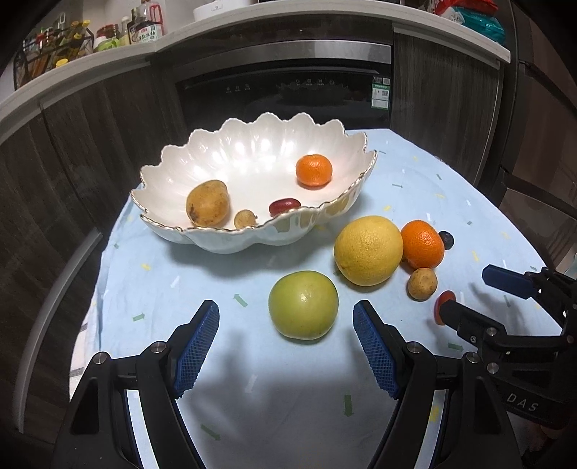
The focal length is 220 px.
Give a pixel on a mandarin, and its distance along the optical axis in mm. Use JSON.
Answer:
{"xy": [313, 169], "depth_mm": 247}

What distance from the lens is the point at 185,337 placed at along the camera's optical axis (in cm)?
7.9

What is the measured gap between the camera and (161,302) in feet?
0.576

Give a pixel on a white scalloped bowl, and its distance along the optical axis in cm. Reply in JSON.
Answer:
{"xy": [324, 213], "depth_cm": 16.7}

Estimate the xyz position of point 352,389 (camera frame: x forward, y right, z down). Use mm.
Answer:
(119, 44, 94)

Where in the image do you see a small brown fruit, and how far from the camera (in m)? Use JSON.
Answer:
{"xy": [245, 219], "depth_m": 0.206}

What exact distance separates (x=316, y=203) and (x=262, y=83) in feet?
1.380

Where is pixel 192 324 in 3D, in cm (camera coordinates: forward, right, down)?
(8.8, -4.2, 3.5)

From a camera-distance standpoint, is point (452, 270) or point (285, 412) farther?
point (452, 270)

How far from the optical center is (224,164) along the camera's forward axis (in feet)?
1.032

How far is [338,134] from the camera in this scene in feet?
0.899

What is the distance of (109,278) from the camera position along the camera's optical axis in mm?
191

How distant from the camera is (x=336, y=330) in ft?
0.496

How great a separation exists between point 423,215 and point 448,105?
1.354 ft

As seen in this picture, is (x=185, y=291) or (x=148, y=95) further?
(x=148, y=95)

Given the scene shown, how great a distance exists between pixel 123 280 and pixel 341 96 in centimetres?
55.5

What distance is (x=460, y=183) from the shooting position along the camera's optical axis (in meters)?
0.261

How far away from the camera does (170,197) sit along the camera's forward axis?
24.5 cm

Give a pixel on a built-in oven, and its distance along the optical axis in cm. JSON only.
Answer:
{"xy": [288, 90], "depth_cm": 44.8}

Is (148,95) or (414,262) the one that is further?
(148,95)

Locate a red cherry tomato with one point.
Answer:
(284, 205)

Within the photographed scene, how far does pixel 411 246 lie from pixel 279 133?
26.6 cm

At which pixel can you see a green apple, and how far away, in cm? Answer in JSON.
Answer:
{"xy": [304, 305], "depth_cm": 12.8}
